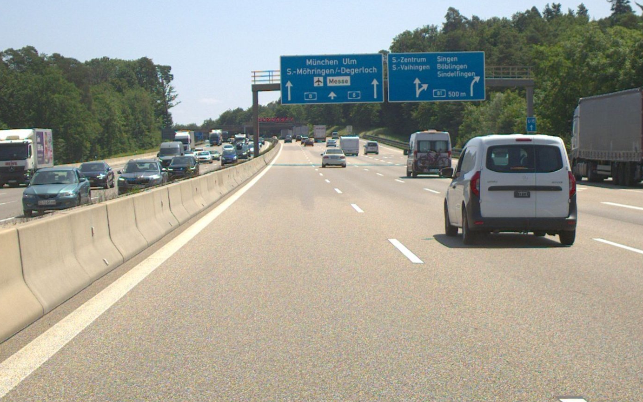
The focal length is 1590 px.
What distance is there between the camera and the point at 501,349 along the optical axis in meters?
12.4

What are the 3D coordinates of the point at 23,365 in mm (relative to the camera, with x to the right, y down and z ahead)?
(-2117, 1157, 11305)

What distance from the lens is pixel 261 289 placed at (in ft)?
57.8

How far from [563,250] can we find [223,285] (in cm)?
791

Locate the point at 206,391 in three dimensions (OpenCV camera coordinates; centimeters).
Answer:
(-74, 121, 1023)

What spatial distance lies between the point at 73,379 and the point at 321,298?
20.4ft

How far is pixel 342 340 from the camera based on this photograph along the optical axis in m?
12.9

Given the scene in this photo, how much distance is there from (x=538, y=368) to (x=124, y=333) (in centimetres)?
381

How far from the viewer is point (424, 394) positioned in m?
10.1

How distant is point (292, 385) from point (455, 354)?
6.44 ft

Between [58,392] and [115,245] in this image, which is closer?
[58,392]

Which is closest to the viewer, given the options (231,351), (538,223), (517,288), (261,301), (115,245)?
(231,351)

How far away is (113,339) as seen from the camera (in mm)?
12936

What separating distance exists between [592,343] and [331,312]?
312 cm

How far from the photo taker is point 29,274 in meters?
14.3

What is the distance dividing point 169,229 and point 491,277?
30.5ft

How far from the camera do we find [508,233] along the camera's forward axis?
24173mm

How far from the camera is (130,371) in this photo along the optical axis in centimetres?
1111

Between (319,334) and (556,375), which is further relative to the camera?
(319,334)

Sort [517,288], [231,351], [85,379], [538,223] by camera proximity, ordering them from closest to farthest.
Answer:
[85,379]
[231,351]
[517,288]
[538,223]

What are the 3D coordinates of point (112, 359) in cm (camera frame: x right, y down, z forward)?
(-154, 115, 1170)

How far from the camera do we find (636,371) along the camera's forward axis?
1114cm

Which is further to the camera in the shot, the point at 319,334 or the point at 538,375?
the point at 319,334
